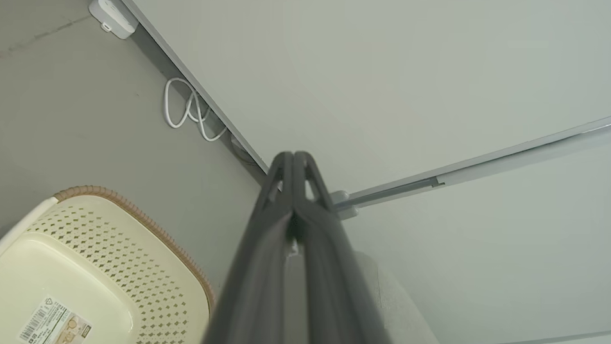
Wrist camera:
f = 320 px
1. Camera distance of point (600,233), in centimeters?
93.2
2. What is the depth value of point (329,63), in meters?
0.674
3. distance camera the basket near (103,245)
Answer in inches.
17.9
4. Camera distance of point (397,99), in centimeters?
72.0
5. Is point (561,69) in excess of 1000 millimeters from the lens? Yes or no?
no
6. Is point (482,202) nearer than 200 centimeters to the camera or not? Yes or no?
yes
